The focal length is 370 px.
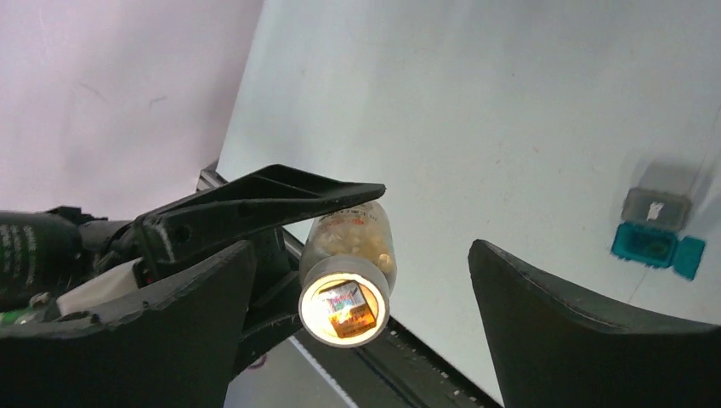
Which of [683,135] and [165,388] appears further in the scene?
[683,135]

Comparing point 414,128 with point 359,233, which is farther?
point 414,128

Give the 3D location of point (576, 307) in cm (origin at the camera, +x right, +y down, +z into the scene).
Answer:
(4.7, 2.2, 8.0)

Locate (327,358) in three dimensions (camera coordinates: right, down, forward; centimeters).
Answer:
(-5.0, 21.4, 51.2)

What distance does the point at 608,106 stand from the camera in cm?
31.7

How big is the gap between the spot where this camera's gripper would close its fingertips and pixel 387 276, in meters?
0.036

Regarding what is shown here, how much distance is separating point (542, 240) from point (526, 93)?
14.6cm

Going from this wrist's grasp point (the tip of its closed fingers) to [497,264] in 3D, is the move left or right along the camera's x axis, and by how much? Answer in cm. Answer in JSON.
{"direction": "right", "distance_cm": 4.4}

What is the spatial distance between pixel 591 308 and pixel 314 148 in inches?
19.81

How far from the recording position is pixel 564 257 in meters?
0.334

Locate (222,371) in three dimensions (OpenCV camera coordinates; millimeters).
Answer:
(-44, 51, 113)

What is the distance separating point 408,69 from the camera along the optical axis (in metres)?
0.453

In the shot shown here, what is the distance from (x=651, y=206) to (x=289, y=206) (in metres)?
0.273

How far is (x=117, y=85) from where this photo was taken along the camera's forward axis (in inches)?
23.67

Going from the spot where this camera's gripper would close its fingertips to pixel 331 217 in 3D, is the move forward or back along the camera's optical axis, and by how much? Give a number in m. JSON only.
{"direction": "forward", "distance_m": 0.051}

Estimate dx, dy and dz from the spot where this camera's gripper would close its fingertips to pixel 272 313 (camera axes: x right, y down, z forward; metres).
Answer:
(-0.051, 0.044, 0.059)

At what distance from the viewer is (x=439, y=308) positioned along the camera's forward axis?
16.18 inches

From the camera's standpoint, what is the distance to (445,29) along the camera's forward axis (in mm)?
423

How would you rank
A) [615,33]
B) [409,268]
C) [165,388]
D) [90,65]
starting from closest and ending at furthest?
[165,388] → [615,33] → [409,268] → [90,65]

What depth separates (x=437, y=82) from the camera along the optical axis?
426 millimetres

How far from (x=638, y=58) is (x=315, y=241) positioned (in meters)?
0.317

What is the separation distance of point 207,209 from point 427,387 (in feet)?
1.148

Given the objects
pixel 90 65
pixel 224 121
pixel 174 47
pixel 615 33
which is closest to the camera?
pixel 615 33

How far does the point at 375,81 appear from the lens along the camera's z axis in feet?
1.592

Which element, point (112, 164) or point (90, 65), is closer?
point (90, 65)

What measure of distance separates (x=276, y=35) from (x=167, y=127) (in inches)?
10.61

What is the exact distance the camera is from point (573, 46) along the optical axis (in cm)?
33.7
